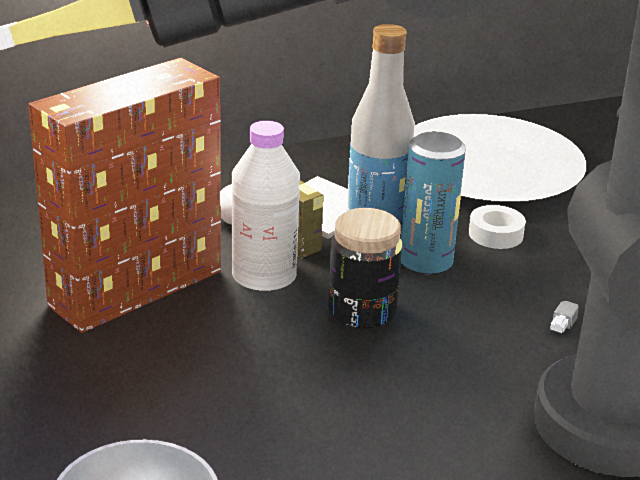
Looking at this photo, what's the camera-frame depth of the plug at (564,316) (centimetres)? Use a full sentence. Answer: The scene depth at the plug at (564,316) is 110.1 cm.
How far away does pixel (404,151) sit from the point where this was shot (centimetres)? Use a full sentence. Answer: The camera sees pixel (404,151) at a depth of 113.9 cm.
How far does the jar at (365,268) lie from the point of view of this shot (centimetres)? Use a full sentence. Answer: The camera sees the jar at (365,268) at a depth of 105.5 cm.
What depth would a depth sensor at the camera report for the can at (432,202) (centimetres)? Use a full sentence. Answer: In camera coordinates, the can at (432,202) has a depth of 112.9 cm.
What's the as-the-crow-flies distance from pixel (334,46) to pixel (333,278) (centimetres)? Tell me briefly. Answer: Straight-line distance, pixel (334,46) to pixel (333,278): 40.8 cm.
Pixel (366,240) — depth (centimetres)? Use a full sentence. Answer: The camera is separated from pixel (366,240) by 104.4 cm.
